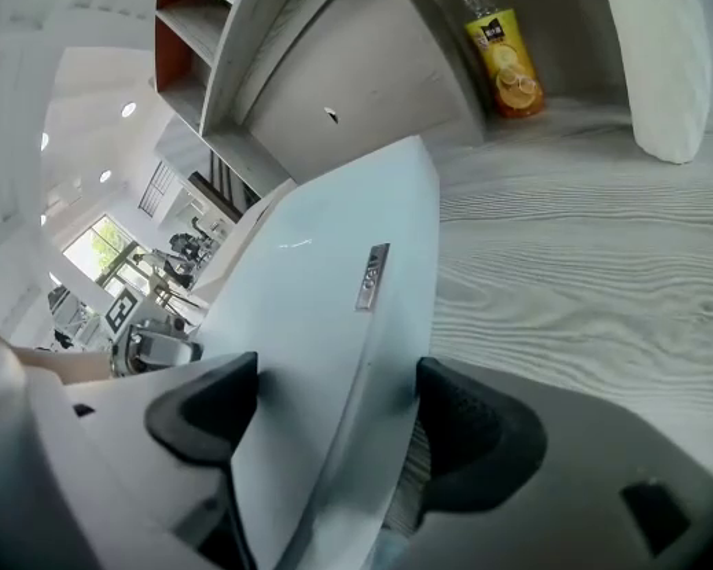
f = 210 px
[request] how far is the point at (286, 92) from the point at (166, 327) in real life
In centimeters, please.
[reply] 52.3 cm
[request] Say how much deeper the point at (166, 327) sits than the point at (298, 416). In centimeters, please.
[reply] 13.0 cm
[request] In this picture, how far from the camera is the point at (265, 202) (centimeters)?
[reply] 45.2 cm
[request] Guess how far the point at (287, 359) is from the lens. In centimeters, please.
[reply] 9.1 cm
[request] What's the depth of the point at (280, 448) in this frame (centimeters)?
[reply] 7.0 cm
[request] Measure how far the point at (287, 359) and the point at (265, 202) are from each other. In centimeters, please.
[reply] 47.1 cm
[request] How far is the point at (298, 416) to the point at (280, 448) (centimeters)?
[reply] 1.6 cm
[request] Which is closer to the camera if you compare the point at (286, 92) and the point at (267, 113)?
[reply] The point at (286, 92)
